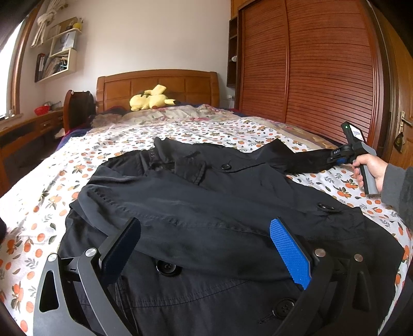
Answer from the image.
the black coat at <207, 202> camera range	25.8 cm.
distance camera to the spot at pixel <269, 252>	15.5 cm.
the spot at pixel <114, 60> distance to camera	129.0 cm.
